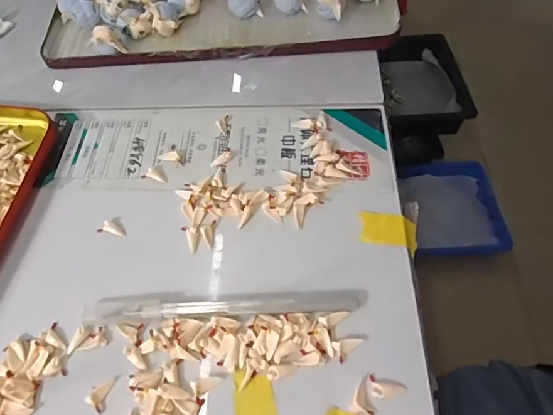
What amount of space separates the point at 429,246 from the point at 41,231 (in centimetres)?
92.2

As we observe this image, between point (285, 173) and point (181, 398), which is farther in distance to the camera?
point (285, 173)

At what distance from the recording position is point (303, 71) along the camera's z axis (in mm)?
333

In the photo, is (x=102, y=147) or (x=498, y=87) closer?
(x=102, y=147)

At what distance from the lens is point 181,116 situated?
1.034 feet

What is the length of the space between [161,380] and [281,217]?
0.368ft

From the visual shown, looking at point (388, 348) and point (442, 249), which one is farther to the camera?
point (442, 249)

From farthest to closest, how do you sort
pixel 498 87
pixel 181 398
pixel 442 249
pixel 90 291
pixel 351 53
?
1. pixel 498 87
2. pixel 442 249
3. pixel 351 53
4. pixel 90 291
5. pixel 181 398

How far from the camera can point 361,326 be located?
242 mm

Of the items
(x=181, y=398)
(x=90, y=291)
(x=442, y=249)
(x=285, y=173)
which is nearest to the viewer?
(x=181, y=398)

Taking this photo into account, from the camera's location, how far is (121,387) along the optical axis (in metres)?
0.227

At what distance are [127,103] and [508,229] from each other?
3.245 ft

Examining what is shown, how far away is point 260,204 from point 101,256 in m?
0.105

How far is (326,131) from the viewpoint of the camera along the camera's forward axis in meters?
0.303

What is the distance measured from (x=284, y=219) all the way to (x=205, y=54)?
0.159 m

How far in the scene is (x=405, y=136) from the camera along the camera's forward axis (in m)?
1.160

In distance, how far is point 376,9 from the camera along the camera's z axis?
351 millimetres

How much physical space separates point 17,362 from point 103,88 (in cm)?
20.7

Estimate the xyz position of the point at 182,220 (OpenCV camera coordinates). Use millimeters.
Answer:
(-60, 7, 273)

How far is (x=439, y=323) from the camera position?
0.949 meters

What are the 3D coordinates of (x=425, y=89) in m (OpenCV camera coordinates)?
(0.393, -0.320, 1.156)

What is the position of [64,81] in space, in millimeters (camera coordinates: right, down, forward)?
(-177, -105, 337)

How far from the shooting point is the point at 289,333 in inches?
9.18
